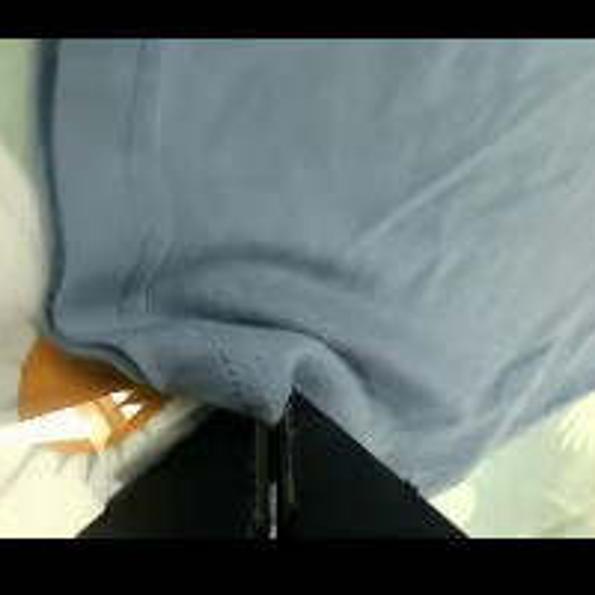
Quick one: depth of the spot at x=69, y=400 in mm? 146
How far does the camera sit from the spot at x=171, y=203 in mm? 142
From the camera, how far is the spot at x=358, y=69 in mm? 162
Camera distance of the spot at x=581, y=435 in mm? 388
